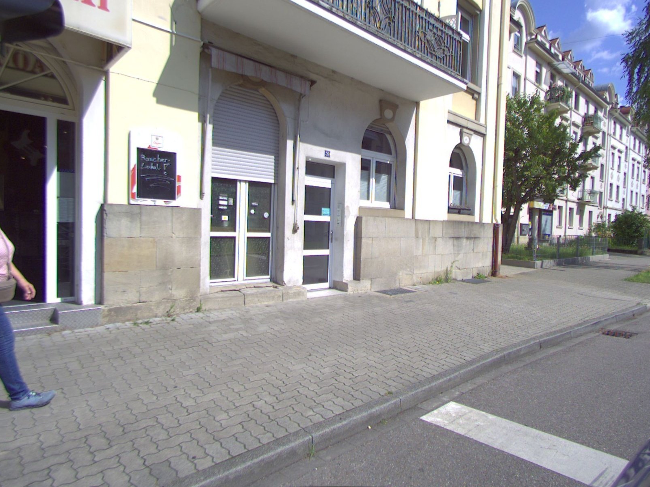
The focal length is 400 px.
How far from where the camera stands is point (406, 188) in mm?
9189

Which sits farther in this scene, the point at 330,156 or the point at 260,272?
the point at 330,156

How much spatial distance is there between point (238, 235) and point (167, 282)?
4.97 feet

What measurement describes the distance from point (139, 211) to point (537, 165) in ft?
46.9

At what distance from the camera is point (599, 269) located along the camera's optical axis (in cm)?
1464

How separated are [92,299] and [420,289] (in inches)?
245

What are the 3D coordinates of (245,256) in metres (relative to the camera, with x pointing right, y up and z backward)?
(-1.34, -0.20, -6.85)

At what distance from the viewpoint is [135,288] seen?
210 inches

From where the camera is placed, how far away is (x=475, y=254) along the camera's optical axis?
11.1 meters

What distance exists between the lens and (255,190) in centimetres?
753

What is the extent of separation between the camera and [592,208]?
3740cm

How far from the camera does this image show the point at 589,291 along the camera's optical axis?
32.5 feet

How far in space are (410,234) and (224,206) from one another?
440 cm

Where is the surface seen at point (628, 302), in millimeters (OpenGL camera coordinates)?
(6746, -1251, -8752)

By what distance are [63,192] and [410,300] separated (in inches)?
223

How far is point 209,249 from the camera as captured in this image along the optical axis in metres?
6.13

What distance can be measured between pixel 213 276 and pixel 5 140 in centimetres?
921

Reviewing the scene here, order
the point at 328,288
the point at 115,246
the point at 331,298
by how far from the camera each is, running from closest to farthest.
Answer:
the point at 115,246, the point at 331,298, the point at 328,288

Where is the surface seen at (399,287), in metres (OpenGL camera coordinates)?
(1.64, -0.92, -8.82)

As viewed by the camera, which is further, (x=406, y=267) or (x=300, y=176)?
(x=406, y=267)

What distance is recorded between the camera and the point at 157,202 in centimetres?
548

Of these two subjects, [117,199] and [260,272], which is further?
[260,272]

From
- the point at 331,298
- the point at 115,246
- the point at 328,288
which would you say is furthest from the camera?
the point at 328,288
